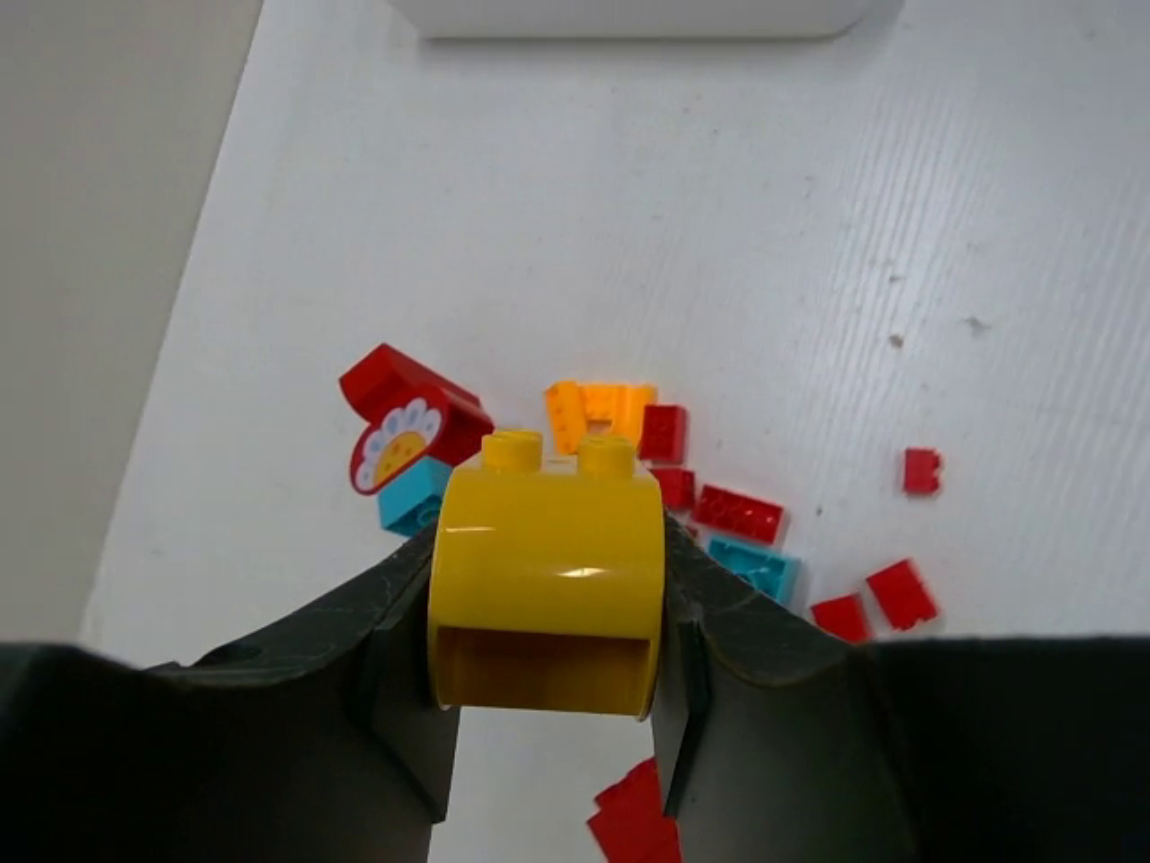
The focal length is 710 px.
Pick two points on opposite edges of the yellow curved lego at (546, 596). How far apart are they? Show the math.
Actual span ≈ 3.8 cm
Endpoints: (540, 709), (554, 461)
Span in pixels = √((554 - 540)² + (709 - 461)²) = 248 px
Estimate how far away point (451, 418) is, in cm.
29.5
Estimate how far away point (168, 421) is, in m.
0.493
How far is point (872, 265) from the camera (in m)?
0.271
